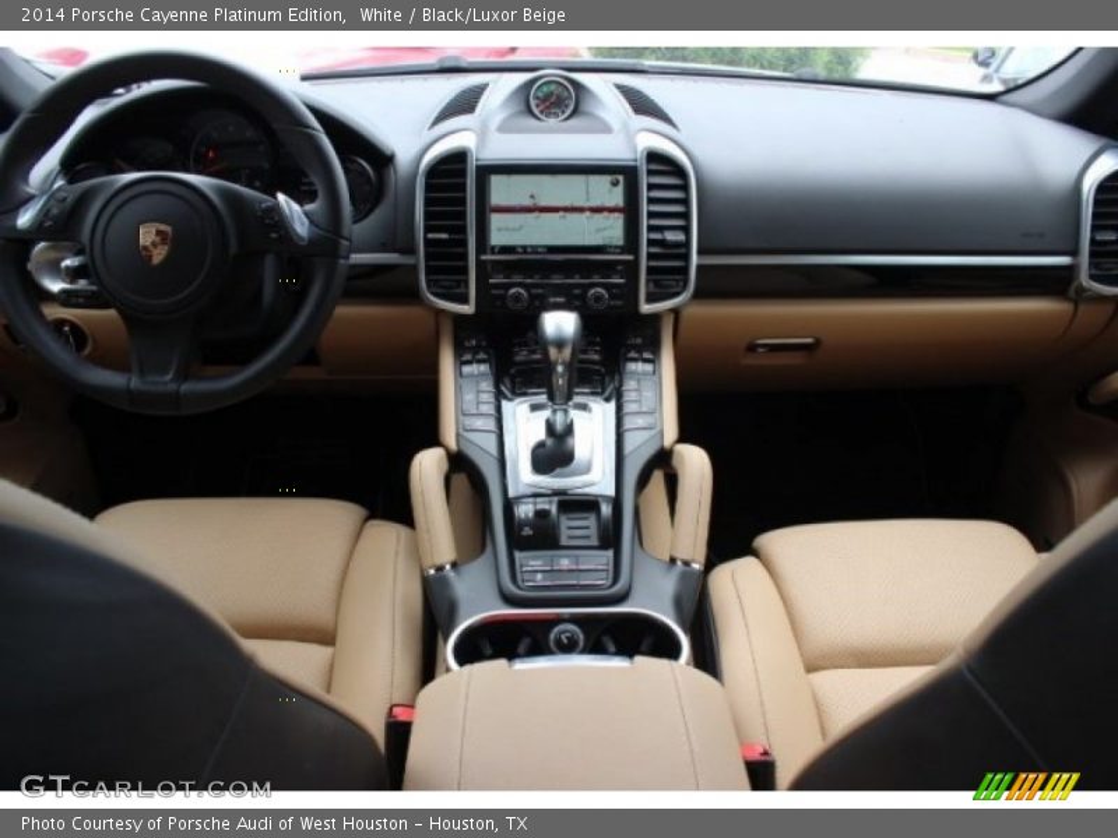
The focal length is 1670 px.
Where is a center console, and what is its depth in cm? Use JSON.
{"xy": [558, 394], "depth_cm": 161.4}
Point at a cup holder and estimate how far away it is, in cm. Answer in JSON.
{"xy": [565, 634], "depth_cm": 154.2}
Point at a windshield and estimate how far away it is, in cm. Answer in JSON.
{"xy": [706, 59], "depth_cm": 175.8}
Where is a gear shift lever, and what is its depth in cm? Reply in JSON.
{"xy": [558, 388], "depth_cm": 161.0}
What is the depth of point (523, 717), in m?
1.334
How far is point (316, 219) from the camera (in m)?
1.451
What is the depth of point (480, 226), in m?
1.621
